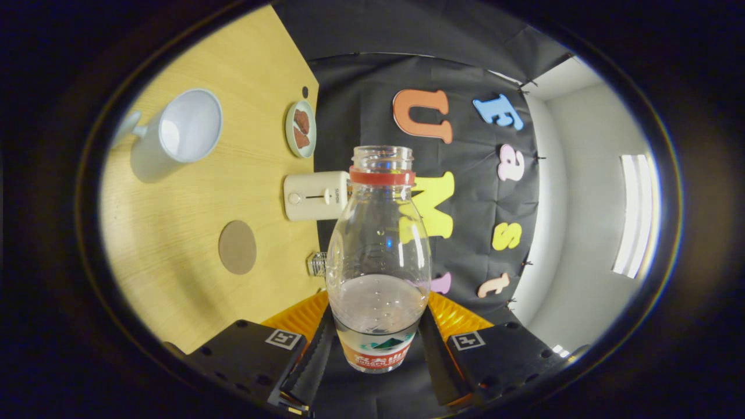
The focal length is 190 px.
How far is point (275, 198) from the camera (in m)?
0.420
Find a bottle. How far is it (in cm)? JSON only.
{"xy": [379, 259], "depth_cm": 8.8}
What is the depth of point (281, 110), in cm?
39.2
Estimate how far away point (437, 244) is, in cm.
92.6
